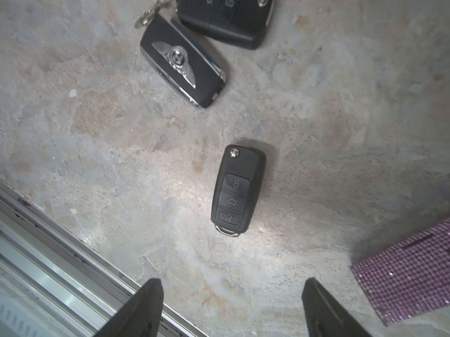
In image terms, which way, left or right, should the gripper shift to go from the three-button flip key at <239, 189> over to the glittery purple microphone?
=> right
For someone facing the camera, would it be right to tell them the winged-logo key at <182, 62> is on their left compared to the glittery purple microphone?
=> no
